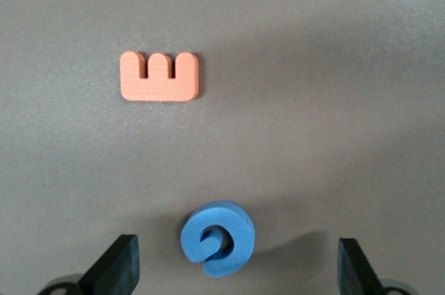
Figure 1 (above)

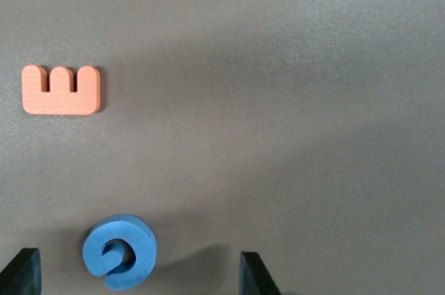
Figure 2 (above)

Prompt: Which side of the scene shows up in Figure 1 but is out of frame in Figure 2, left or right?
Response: left

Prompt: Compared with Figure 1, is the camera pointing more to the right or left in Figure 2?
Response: right

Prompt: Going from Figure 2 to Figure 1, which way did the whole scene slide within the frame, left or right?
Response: right

